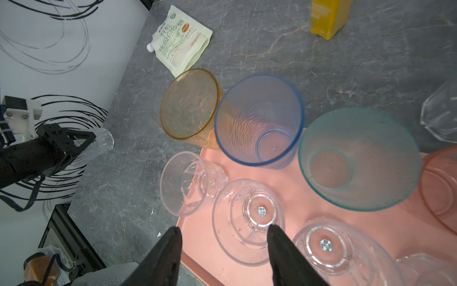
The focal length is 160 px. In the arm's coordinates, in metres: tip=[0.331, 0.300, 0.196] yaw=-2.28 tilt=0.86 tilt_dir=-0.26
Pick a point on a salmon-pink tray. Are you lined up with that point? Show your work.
Salmon-pink tray: at (403, 234)
Going straight down, the gripper lands at: (273, 207)
Offset right in the picture ~ 0.144 m
Offset up in the picture ~ -0.023 m
Picture right, in the arm's axes = (cos(yaw), sin(yaw)) = (cos(-2.28), sin(-2.28)) = (-0.651, -0.759)
Picture up, in the arm's axes = (-sin(yaw), cos(yaw)) = (0.759, -0.651)
Move = offset right * picture right + offset up * picture up = 0.144 * (-0.651, -0.759) + (-0.023) * (0.759, -0.651) = (-0.111, -0.094) m
New position = tip + move = (0.331, 0.300) + (-0.111, -0.094) = (0.220, 0.206) m
Distance to move = sqrt((-0.111)**2 + (-0.094)**2) = 0.145 m
Lined up (within 0.02 m)? 0.145 >= 0.02, so no
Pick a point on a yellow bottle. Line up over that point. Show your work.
Yellow bottle: at (329, 13)
Going straight down, the gripper lands at: (273, 207)
Offset right in the picture ~ 0.110 m
Offset up in the picture ~ 0.253 m
Picture right, in the arm's axes = (cos(yaw), sin(yaw)) = (cos(-2.28), sin(-2.28)) = (-0.651, -0.759)
Picture up, in the arm's axes = (-sin(yaw), cos(yaw)) = (0.759, -0.651)
Move = offset right * picture right + offset up * picture up = 0.110 * (-0.651, -0.759) + 0.253 * (0.759, -0.651) = (0.120, -0.248) m
New position = tip + move = (0.331, 0.300) + (0.120, -0.248) = (0.451, 0.052) m
Distance to move = sqrt(0.120**2 + (-0.248)**2) = 0.276 m
Already lined up (within 0.02 m)? 0.276 >= 0.02, so no
